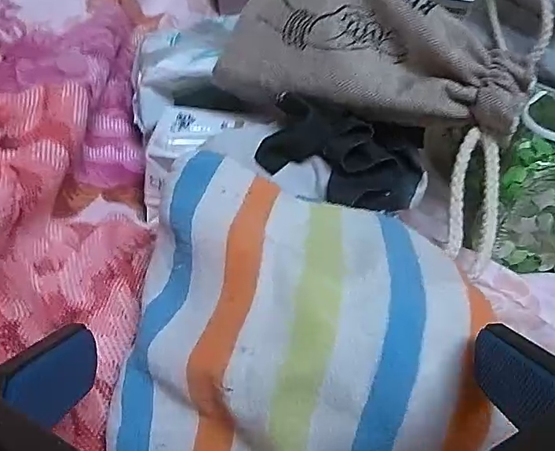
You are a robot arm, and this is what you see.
Question: Where in the image do you see a striped pillow, and how far from the camera (in cm)?
Answer: (286,339), 15.6 centimetres

Question: Which is farther from the spot the photo was taken from, pixel (370,75) or pixel (60,21)?
Answer: Pixel (60,21)

